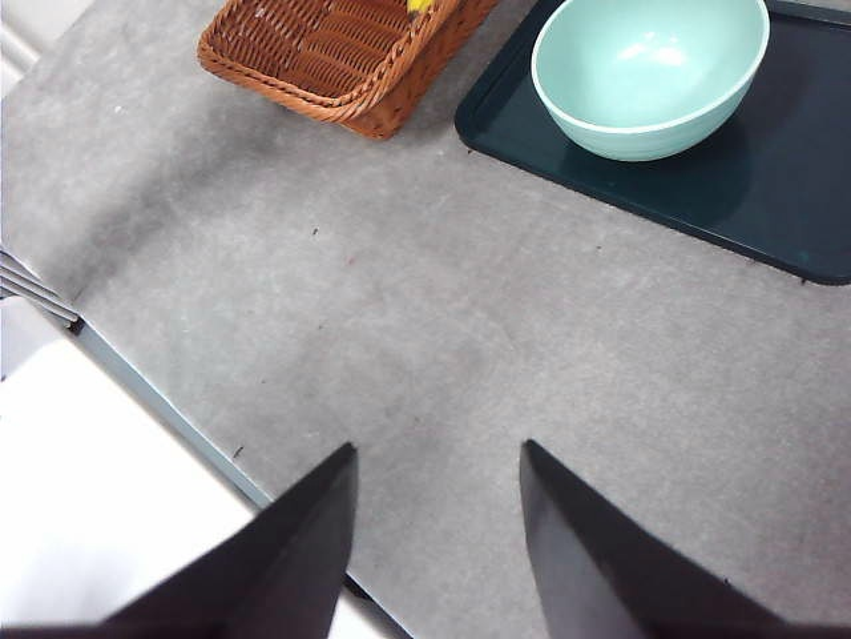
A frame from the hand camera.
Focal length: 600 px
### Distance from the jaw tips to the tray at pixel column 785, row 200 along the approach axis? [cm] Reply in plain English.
Moving straight along its axis, the tool tip reaches the level of the tray at pixel column 785, row 200 after 21.2cm.

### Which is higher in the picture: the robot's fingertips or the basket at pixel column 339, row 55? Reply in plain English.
In the picture, the basket at pixel column 339, row 55 appears higher than the robot's fingertips.

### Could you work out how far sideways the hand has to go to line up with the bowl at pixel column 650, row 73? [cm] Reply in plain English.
The lateral shift required before the jaws line up with the bowl at pixel column 650, row 73 is 13.3cm right.

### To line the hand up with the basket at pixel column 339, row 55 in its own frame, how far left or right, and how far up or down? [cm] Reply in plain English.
The alignment correction needed for the basket at pixel column 339, row 55 in the end effector's frame is 7.7cm left and 9.4cm up.

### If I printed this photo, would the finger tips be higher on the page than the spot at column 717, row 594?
Yes.

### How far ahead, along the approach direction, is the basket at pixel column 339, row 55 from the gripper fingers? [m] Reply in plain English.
Along the gripper's pointing direction, the basket at pixel column 339, row 55 lies ahead of the fingertips by 0.423m.

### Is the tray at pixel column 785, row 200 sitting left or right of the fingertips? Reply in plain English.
Relative to the gripper, the tray at pixel column 785, row 200 is on the right.

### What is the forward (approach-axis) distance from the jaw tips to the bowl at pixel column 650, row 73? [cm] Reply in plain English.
The bowl at pixel column 650, row 73 lies ahead of the gripper tips, along the gripper axis, by 29.8cm.

